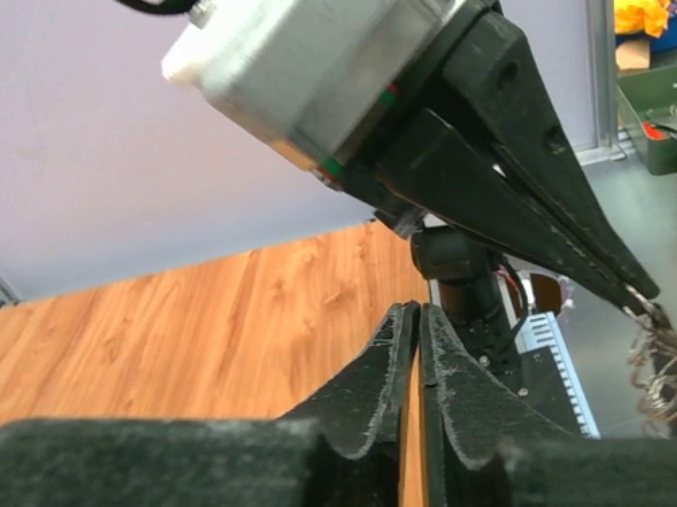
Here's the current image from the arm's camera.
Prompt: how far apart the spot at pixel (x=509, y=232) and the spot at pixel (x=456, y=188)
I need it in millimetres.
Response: about 30 mm

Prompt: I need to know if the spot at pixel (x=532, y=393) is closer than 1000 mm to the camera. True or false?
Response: true

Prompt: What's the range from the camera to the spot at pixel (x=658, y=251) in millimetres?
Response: about 626 mm

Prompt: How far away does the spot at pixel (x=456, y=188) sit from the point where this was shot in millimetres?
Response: about 156 mm

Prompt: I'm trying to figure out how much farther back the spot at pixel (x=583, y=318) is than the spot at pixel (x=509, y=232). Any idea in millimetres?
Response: about 413 mm

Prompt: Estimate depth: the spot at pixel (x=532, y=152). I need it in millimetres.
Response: about 164 mm

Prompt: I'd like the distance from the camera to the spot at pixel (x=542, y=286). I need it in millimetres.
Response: about 641 mm

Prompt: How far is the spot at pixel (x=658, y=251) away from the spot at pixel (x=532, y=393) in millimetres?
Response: about 247 mm

